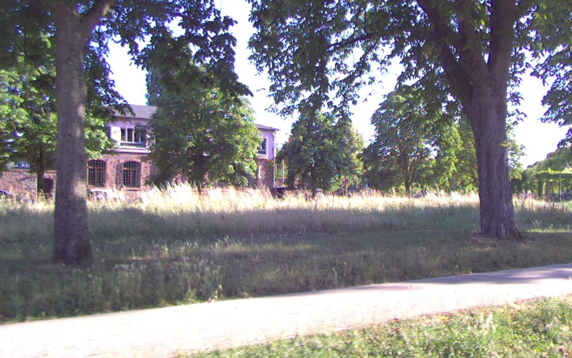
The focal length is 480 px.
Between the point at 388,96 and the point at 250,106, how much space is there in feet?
42.1

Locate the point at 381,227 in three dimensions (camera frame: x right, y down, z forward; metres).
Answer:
(2.82, 1.38, 13.93)

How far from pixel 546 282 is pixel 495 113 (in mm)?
5590

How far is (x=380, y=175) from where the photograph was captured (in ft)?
141

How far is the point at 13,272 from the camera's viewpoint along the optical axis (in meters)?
6.64

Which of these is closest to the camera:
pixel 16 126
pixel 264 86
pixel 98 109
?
pixel 98 109

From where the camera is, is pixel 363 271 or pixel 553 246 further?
pixel 553 246

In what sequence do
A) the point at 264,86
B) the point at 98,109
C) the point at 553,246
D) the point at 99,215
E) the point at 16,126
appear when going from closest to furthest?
the point at 553,246, the point at 98,109, the point at 99,215, the point at 264,86, the point at 16,126

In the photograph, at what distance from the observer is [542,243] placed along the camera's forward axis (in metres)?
10.9

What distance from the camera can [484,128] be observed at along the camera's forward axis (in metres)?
12.0

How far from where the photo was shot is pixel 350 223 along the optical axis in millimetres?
14892

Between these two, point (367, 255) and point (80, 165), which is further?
point (367, 255)

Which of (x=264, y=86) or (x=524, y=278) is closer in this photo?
(x=524, y=278)

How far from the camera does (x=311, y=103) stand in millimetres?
13123

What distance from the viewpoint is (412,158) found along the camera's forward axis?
4042 centimetres

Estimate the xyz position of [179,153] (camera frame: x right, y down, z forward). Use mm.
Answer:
(-7041, -1605, 31806)

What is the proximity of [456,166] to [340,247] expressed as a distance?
40832 millimetres

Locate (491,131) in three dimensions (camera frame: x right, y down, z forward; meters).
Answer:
(5.18, -1.15, 11.90)

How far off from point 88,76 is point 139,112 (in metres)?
35.8

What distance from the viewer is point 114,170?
1730 inches

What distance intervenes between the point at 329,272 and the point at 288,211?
695 cm

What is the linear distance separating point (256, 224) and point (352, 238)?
12.9 feet

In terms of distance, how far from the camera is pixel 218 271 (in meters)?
7.25
